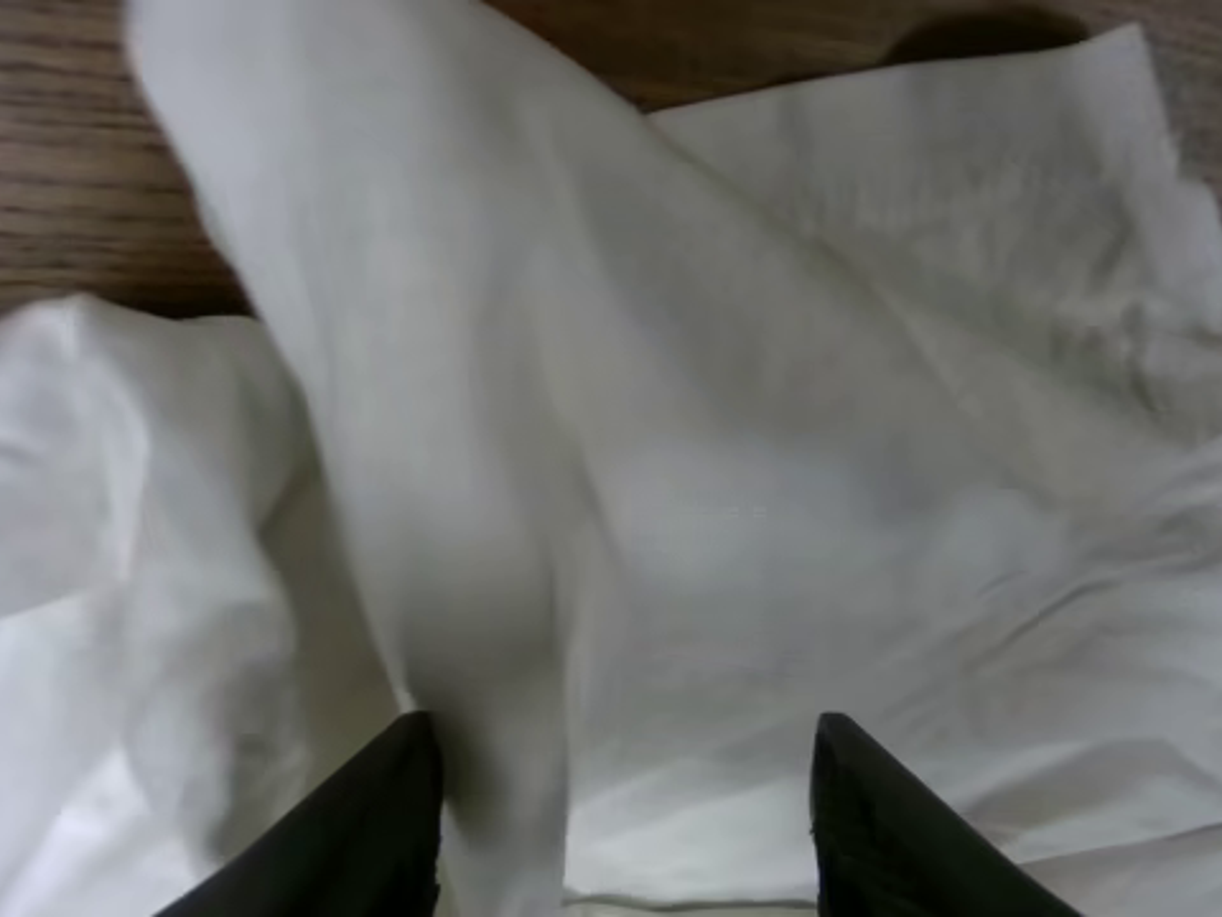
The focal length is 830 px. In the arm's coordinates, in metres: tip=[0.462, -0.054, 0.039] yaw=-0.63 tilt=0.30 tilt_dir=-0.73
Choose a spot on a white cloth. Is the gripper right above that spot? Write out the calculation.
White cloth: pixel (798, 385)
Where the gripper would land: (557, 572)
Error right in the picture ≈ 0.039 m
Error up in the picture ≈ 0.025 m
Picture right, in the arm's axes = (cos(yaw), sin(yaw)) = (cos(-0.63), sin(-0.63)) = (0.808, -0.589)
Picture up, in the arm's axes = (-sin(yaw), cos(yaw)) = (0.589, 0.808)
Move = error right * picture right + error up * picture up = 0.039 * (0.808, -0.589) + 0.025 * (0.589, 0.808) = (0.046, -0.003) m
New position = tip + move = (0.462, -0.054) + (0.046, -0.003) = (0.508, -0.057) m
Length of the move = sqrt(0.046^2 + (-0.003)^2) = 0.046 m
Lined up (within 0.02 m)? 0.046 >= 0.02, so no
